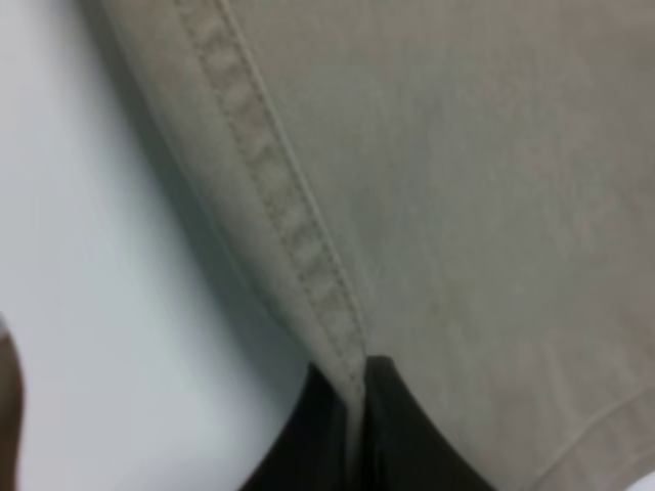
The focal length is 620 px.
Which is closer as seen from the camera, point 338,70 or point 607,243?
point 338,70

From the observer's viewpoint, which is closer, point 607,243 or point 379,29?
point 379,29

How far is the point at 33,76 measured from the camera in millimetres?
162

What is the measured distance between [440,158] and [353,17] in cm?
4.7

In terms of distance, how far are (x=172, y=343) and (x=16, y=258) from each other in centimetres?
4.8

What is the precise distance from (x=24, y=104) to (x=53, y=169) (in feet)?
0.058

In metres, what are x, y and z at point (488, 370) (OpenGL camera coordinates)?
(0.050, -0.040, -0.198)

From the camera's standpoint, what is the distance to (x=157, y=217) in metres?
0.174

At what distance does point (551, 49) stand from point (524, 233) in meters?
0.055

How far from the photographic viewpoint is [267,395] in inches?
7.57

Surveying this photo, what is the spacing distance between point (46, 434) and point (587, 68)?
193 mm

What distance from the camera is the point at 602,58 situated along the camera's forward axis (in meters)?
0.189

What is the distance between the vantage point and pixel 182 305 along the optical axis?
0.593 feet

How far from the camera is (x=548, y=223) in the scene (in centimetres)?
19.5

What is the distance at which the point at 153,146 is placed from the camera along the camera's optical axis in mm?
170

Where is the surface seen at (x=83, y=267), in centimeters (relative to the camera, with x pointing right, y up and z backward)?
(-6.8, -0.6, -17.4)

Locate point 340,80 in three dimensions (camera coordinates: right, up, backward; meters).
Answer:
(0.003, 0.046, -0.173)

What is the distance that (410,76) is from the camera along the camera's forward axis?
0.582 feet

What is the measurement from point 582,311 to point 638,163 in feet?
0.163

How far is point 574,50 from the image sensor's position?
0.187 meters
